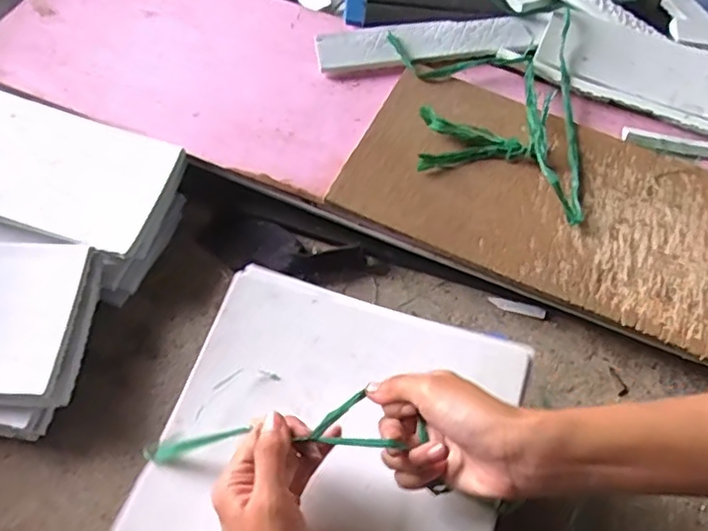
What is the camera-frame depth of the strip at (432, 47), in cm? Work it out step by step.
Edge pixels: (316, 56), (545, 28)
Actual size across the view ~ 27.2 cm
Apparent size = sqrt((545 - 316)**2 + (56 - 28)**2) = 231 px
Focal length ~ 610 px
Depth = focal length * actual size / apparent size = 610 * 27.2 / 231 = 71.8 cm
